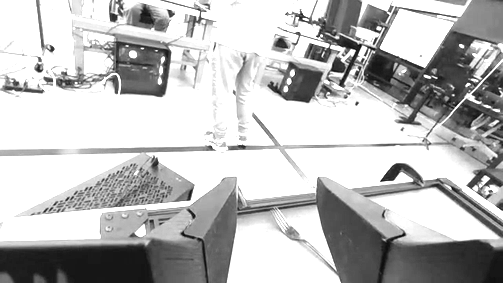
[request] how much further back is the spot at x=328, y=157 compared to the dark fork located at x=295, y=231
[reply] 2.04 m
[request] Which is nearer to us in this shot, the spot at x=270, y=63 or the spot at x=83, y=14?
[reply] The spot at x=83, y=14
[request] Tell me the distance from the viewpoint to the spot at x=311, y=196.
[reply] 0.55 m
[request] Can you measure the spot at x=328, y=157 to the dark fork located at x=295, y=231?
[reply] 2.15 m
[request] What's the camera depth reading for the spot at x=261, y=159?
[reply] 2.14 m
